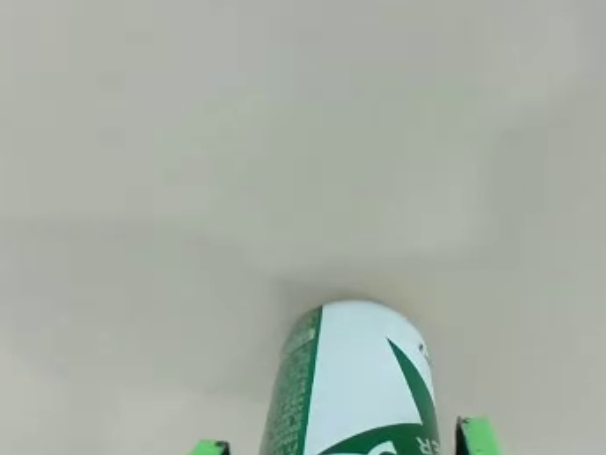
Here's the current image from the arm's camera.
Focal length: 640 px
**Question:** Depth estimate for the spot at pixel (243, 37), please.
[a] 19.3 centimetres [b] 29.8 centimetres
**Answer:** [a]

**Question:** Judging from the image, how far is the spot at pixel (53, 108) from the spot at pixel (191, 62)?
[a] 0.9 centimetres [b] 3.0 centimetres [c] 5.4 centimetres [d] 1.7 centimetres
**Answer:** [c]

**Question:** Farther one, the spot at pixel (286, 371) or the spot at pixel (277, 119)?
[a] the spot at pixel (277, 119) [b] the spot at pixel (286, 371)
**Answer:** [a]

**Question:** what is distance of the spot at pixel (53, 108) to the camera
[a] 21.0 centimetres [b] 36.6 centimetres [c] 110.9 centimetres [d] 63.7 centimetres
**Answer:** [a]

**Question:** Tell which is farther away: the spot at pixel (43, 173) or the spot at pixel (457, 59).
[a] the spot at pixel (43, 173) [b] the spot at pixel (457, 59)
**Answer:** [a]

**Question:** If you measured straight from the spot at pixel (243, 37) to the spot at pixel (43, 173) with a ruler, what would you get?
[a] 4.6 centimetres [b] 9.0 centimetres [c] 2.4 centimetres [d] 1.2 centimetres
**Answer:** [b]

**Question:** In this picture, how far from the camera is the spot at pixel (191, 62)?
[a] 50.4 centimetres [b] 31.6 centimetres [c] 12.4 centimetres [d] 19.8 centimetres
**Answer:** [d]

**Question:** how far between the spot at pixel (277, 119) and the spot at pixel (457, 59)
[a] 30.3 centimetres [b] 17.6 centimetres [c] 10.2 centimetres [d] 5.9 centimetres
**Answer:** [d]

